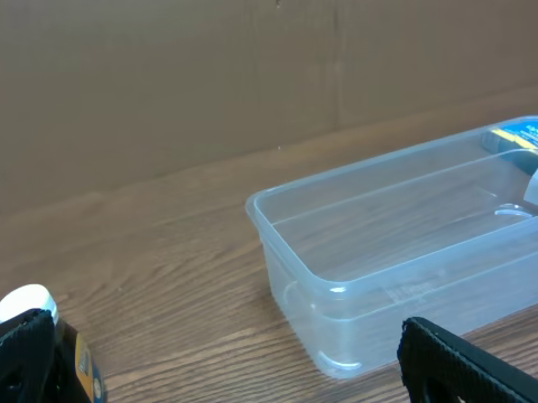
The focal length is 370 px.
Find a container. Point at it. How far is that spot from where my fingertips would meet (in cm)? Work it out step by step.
Where the fingertips would meet: at (221, 331), depth ≈ 9.5 cm
Container: at (405, 235), depth ≈ 37.0 cm
Forward = object depth − fingertip depth = 37.0 − 9.5 = 27.5 cm
Right of the fingertips ≈ 18.4 cm
Down from the fingertips ≈ 0.0 cm
Straight-line distance = √(forward² + right² + down²) = √(27.5² + 18.4² + 0.0²) = 33.1 cm
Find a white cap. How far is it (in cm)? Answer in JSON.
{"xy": [30, 297], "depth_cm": 21.2}
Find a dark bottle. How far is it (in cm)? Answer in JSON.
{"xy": [73, 385], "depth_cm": 22.7}
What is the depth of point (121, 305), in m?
0.356
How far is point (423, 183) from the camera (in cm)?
35.0
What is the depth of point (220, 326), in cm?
31.5
